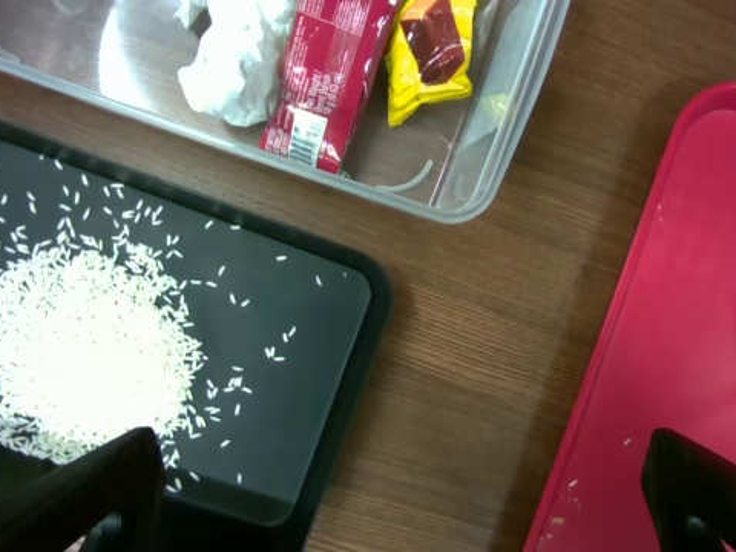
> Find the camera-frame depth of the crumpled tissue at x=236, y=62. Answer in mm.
245 millimeters.
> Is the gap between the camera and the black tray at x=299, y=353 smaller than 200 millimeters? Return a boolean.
false
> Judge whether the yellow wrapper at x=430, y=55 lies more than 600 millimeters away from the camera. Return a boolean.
false
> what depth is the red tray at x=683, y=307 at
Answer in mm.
308 millimeters or so.
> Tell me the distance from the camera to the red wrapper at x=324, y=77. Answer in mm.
I'd say 258 millimeters.
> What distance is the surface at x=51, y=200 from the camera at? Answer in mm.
Its depth is about 294 millimeters.
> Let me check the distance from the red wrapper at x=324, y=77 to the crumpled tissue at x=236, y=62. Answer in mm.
Looks like 43 millimeters.
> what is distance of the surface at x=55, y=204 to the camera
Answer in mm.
294 millimeters or so.
